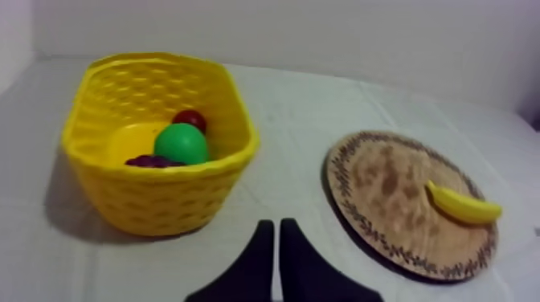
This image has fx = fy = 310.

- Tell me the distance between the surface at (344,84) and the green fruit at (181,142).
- 442 mm
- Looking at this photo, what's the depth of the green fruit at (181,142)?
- 333 mm
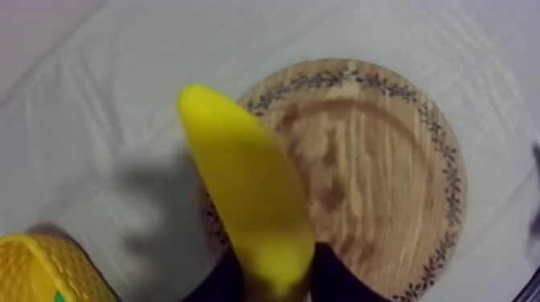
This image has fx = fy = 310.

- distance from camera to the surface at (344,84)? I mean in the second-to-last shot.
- 660 mm
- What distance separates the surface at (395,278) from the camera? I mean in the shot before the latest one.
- 296 mm
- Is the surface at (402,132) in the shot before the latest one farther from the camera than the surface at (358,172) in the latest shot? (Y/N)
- Y
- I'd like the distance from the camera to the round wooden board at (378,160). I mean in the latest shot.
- 340 mm
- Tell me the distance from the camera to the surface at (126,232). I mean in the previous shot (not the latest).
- 296 mm
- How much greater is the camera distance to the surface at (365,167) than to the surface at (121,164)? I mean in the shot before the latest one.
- 65 mm
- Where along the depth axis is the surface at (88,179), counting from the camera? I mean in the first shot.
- 236 mm
